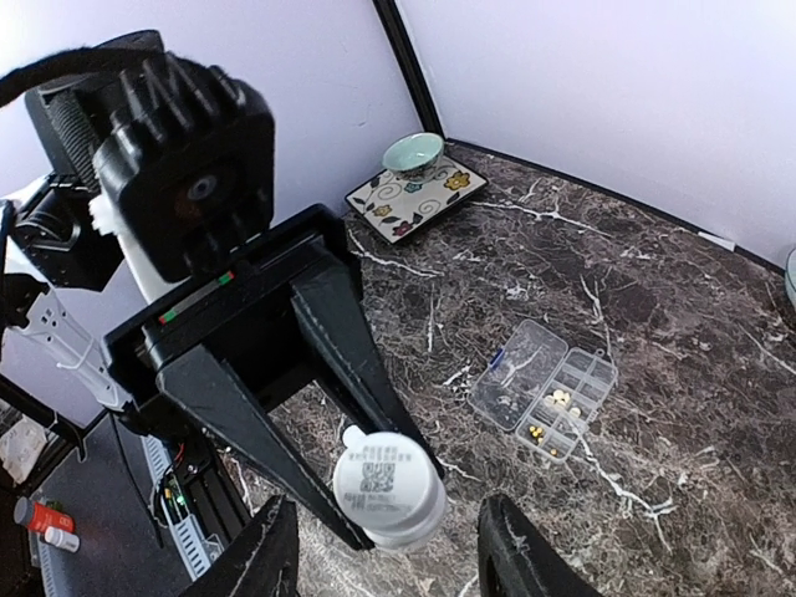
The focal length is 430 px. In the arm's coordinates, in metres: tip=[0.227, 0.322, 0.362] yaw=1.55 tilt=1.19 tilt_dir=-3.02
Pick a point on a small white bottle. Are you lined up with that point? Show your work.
Small white bottle: pixel (388, 485)
Where the gripper would land if it went straight down: (387, 516)
Gap right in the image: about 0.001 m
Gap up in the image: about 0.007 m
Image right, in the arm's axes = (cos(yaw), sin(yaw)) = (cos(1.55), sin(1.55)) = (0.021, 1.000)
Image up, in the arm's axes = (-sin(yaw), cos(yaw)) = (-1.000, 0.021)
Move = gap right * image right + gap up * image up = 0.001 * (0.021, 1.000) + 0.007 * (-1.000, 0.021) = (-0.007, 0.001) m
New position = tip + move = (0.227, 0.322) + (-0.007, 0.001) = (0.220, 0.323) m
Distance to move = sqrt((-0.007)^2 + 0.001^2) = 0.007 m
Lined up (within 0.02 m)? 0.007 < 0.02, so yes
